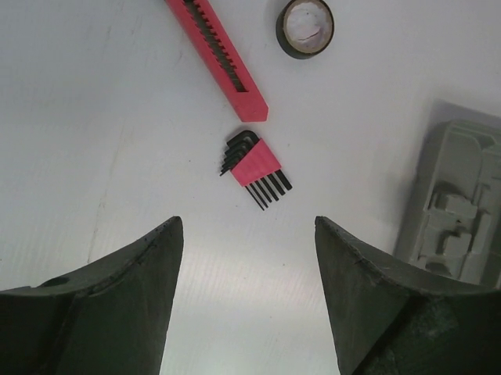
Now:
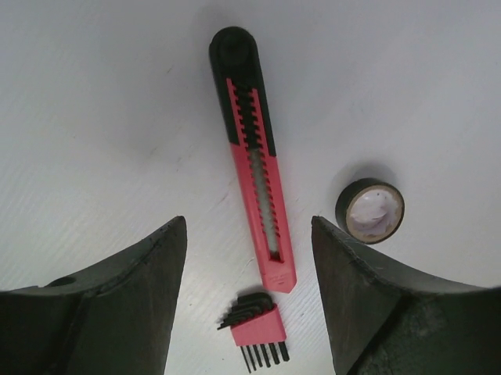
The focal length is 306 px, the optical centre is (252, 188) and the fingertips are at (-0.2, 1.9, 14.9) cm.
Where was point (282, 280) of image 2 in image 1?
[255, 111]
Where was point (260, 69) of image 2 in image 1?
out of view
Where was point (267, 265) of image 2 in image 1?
[237, 100]
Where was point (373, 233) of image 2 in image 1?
[314, 45]
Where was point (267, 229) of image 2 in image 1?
[225, 68]
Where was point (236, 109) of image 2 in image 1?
out of view
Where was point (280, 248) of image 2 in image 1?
[242, 81]
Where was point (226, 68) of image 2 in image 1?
out of view
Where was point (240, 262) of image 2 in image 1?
[218, 111]
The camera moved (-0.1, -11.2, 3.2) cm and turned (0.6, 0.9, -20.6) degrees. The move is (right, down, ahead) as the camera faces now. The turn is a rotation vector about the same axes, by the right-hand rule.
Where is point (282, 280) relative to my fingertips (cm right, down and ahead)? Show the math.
Same point in image 1: (255, 111)
Lens distortion: small
Corrected for the turn = (255, 111) rotated by (-0.6, -0.9, 20.6) degrees = (277, 119)
Disparity in y = 119 - 280 = -161 px
Pixels from centre = 119 - 188 = -69 px
Depth = (focal length × move down - pixels from centre × move ahead) / disparity = (306 × (-11.2) - (-69) × 3.2) / (-161) = (-3427.2 - (-220.8)) / (-161) = -3206.4 / (-161) = 19.9 cm
Right of the camera = (x - centre x) × depth / focal length = (282 - 252) × 19.9 / 306 = 2.0 cm
Down from the camera = (y - centre y) × depth / focal length = (280 - 188) × 19.9 / 306 = 6.0 cm
From the fingertips = (right, down, depth) - fingertips = (2.0, 6.0, 19.9) - (-0.2, 1.9, 14.9) = (2.2, 4.1, 5.0) cm
If I closed now, would that point be between the fingertips? no
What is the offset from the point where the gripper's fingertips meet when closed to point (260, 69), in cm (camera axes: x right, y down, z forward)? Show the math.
Same point in image 1: out of view, so can't triangulate
Depth by eye ≈ 15.7 cm
Right of the camera = (x - centre x) × depth / focal length = (260 - 252) × 15.7 / 306 = 0.4 cm
Down from the camera = (y - centre y) × depth / focal length = (69 - 188) × 15.7 / 306 = -6.1 cm
From the fingertips = (right, down, depth) - fingertips = (0.4, -6.1, 15.7) - (-0.2, 1.9, 14.9) = (0.6, -8.0, 0.8) cm
If I closed now, would that point be between the fingertips? no
